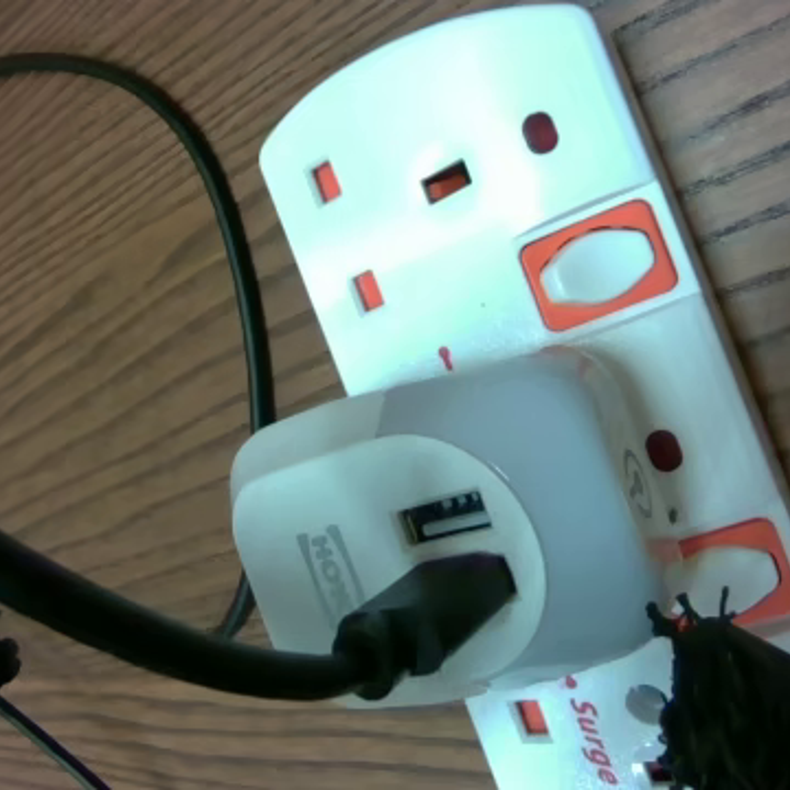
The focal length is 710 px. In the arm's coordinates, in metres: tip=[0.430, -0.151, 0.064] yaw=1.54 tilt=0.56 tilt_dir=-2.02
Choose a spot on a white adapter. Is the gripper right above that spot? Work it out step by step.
White adapter: at (470, 461)
Where the gripper would land: (379, 614)
Gap right in the image ≈ 0.013 m
Gap up in the image ≈ 0.025 m
Image right, in the arm's axes = (cos(yaw), sin(yaw)) = (cos(1.54), sin(1.54)) = (0.031, 1.000)
Image up, in the arm's axes = (-sin(yaw), cos(yaw)) = (-1.000, 0.031)
Move = gap right × image right + gap up × image up = 0.013 × (0.031, 1.000) + 0.025 × (-1.000, 0.031) = (-0.025, 0.014) m
Goal = tip + move = (0.430, -0.151) + (-0.025, 0.014) = (0.405, -0.137) m
Length of the move = √((-0.025)² + 0.014²) = 0.029 m
Lined up (within 0.02 m)? 0.029 ≥ 0.02, so no
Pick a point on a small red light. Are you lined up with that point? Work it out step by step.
Small red light: at (538, 130)
Where the gripper would land: (379, 614)
Gap right in the image ≈ 0.010 m
Gap up in the image ≈ 0.071 m
Image right, in the arm's axes = (cos(yaw), sin(yaw)) = (cos(1.54), sin(1.54)) = (0.031, 1.000)
Image up, in the arm's axes = (-sin(yaw), cos(yaw)) = (-1.000, 0.031)
Move = gap right × image right + gap up × image up = 0.010 × (0.031, 1.000) + 0.071 × (-1.000, 0.031) = (-0.071, 0.012) m
Goal = tip + move = (0.430, -0.151) + (-0.071, 0.012) = (0.359, -0.139) m
Length of the move = √((-0.071)² + 0.012²) = 0.072 m
Lined up (within 0.02 m)? 0.072 ≥ 0.02, so no
